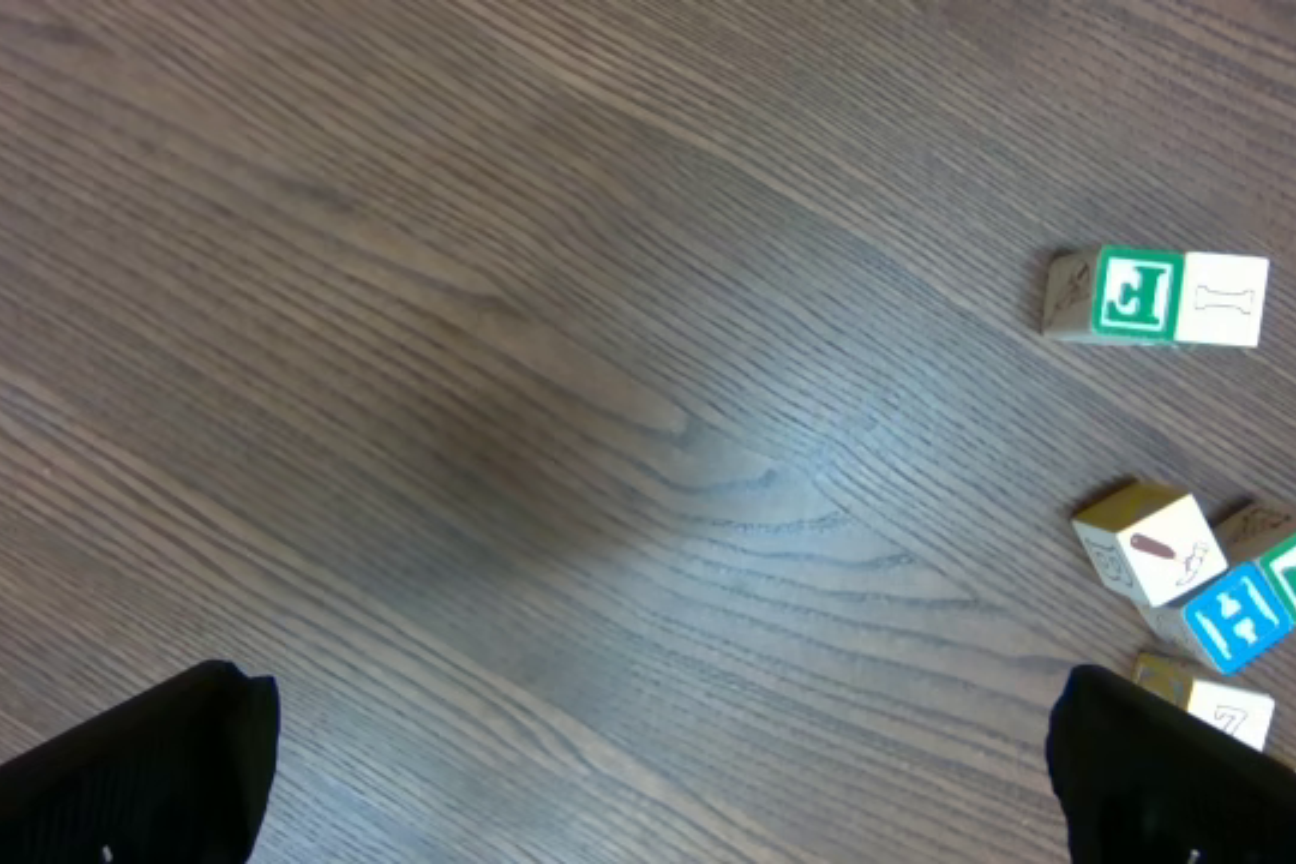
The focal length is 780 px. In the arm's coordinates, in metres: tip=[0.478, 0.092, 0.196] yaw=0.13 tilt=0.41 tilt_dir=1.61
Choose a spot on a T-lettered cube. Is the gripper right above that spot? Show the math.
T-lettered cube: at (1146, 531)
Spot straight below the gripper: (611, 500)
Gap right in the image ≈ 0.186 m
Gap up in the image ≈ -0.005 m
Image right, in the arm's axes = (cos(yaw), sin(yaw)) = (cos(0.13), sin(0.13)) = (0.992, 0.130)
Image up, in the arm's axes = (-sin(yaw), cos(yaw)) = (-0.130, 0.992)
Move = gap right × image right + gap up × image up = 0.186 × (0.992, 0.130) + (-0.005) × (-0.130, 0.992) = (0.185, 0.019) m
New position = tip + move = (0.478, 0.092) + (0.185, 0.019) = (0.663, 0.111) m
Length of the move = √(0.185² + 0.019²) = 0.186 m
Lined up (within 0.02 m)? 0.186 ≥ 0.02, so no
